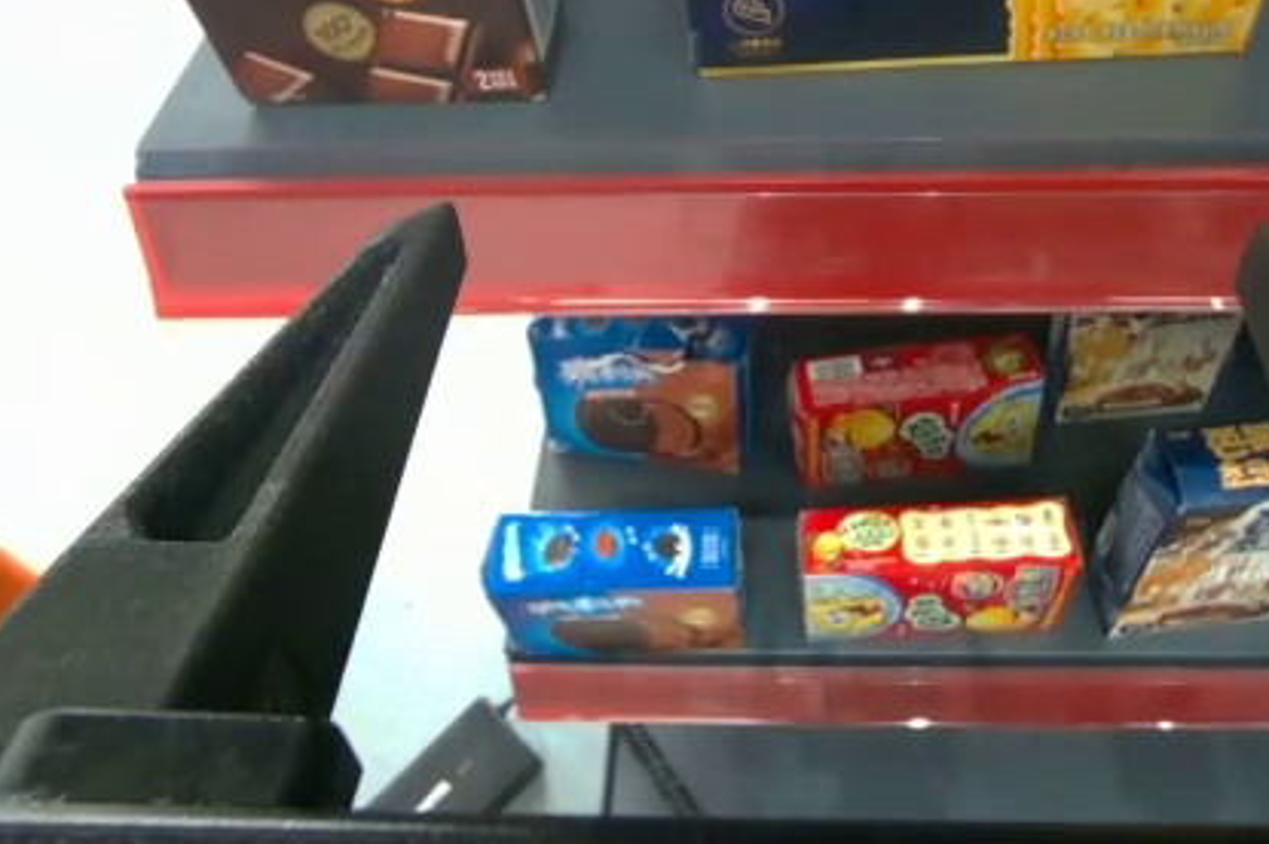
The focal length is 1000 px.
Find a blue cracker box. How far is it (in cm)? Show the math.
Pixel: (610, 582)
Endpoints: (487, 587), (738, 579)
Apparent size = sqrt((738 - 487)^2 + (587 - 579)^2) = 251 px
Real size: about 12.8 cm
Depth = focal length * real size / apparent size = 1000 * 12.8 / 251 = 51.0 cm
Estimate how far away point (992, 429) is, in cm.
58.6
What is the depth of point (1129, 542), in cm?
50.9
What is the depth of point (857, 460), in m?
0.597
